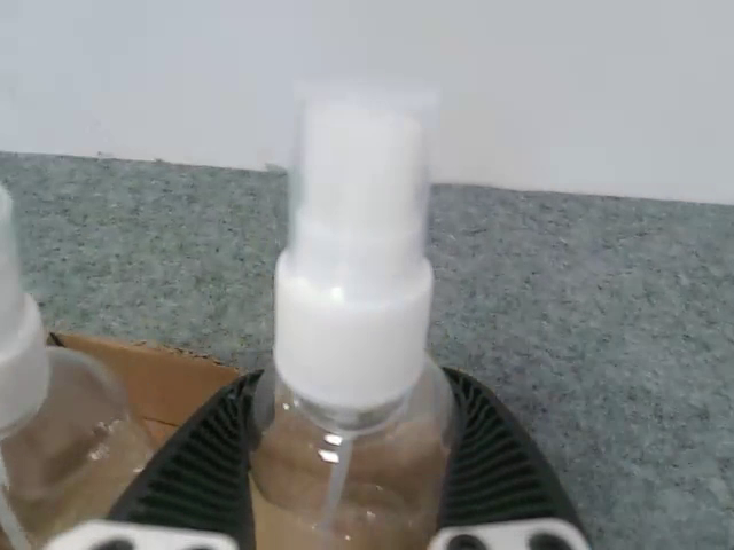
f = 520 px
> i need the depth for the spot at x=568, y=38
27.4 centimeters
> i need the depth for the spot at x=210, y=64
28.1 centimeters
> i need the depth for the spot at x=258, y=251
27.0 centimeters
